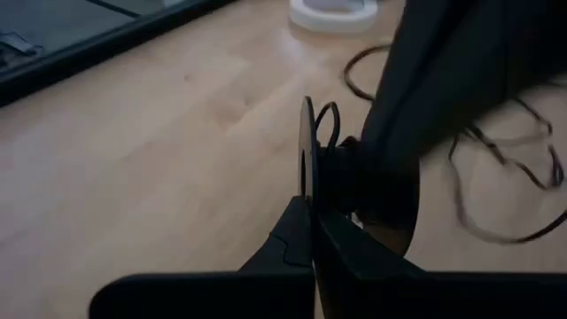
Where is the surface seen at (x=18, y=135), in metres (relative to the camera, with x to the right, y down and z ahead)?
(-0.202, -0.020, 0.215)

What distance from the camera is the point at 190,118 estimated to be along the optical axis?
23.5 cm

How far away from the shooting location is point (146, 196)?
0.183 m

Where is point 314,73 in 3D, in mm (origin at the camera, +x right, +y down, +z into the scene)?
(29, -88, 287)

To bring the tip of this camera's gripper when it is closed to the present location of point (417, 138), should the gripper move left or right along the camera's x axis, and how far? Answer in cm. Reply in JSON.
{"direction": "right", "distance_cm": 2.6}

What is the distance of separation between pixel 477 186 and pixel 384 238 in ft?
0.424

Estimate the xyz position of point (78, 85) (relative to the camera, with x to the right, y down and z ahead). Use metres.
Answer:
(-0.190, -0.070, 0.261)

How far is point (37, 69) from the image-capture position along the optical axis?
0.811 feet

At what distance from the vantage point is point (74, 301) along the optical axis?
0.140 meters

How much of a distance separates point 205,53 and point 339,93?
0.496 feet

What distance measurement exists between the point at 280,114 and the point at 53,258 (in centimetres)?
17.6

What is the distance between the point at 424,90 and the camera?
7.4 centimetres

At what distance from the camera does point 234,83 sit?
0.890ft

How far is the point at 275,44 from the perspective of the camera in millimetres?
326

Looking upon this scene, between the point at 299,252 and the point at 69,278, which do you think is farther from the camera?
the point at 69,278

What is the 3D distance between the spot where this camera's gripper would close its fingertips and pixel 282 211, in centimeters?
7.2

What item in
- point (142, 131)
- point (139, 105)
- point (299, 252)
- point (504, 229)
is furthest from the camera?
point (139, 105)

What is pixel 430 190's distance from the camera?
0.196 m

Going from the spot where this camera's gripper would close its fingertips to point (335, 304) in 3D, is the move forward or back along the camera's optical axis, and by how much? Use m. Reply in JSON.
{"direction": "back", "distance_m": 0.036}

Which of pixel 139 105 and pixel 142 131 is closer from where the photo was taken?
pixel 142 131

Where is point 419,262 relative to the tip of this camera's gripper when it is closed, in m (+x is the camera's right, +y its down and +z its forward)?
(0.065, 0.038, 0.051)

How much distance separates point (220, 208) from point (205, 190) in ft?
0.060

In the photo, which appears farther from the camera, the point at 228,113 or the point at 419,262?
the point at 228,113

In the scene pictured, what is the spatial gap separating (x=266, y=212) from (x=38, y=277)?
0.405 feet

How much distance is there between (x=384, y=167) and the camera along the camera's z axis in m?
0.109

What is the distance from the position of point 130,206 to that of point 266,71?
180 mm

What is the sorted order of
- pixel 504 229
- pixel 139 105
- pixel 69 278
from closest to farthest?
pixel 69 278
pixel 504 229
pixel 139 105
